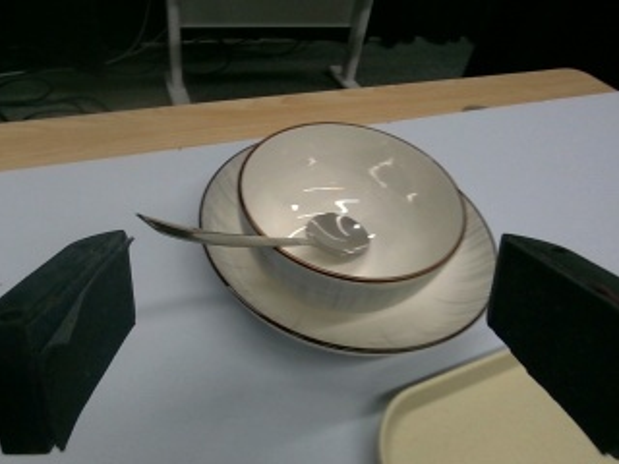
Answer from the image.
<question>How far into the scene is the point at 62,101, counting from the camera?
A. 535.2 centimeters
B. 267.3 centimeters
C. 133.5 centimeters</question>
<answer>C.</answer>
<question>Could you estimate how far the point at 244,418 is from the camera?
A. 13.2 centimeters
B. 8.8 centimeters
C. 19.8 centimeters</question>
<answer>C.</answer>
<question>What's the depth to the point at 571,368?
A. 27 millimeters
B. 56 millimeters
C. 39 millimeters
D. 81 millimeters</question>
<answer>D.</answer>
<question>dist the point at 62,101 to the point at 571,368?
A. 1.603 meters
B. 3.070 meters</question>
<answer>A.</answer>
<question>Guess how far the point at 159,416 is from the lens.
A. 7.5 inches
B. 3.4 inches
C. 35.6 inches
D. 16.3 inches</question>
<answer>A.</answer>
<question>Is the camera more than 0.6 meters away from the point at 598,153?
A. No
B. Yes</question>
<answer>A.</answer>
